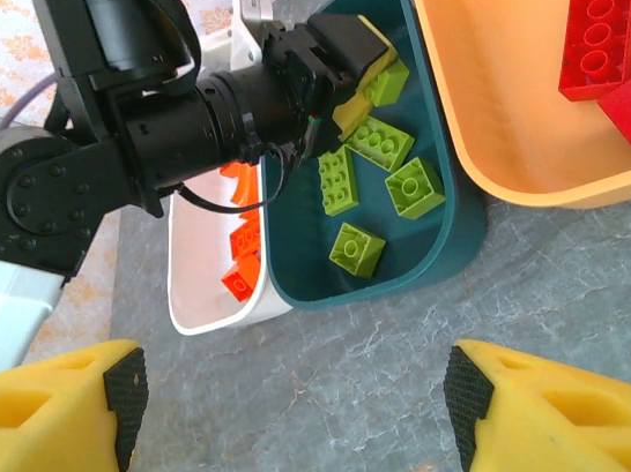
Is the single-stud green brick at pixel column 416, row 188 in the direction the gripper goes when it moves right in the camera image? yes
In the camera image, which side of the single-stud green brick at pixel column 416, row 188, right or left, is the one nearer the gripper? left
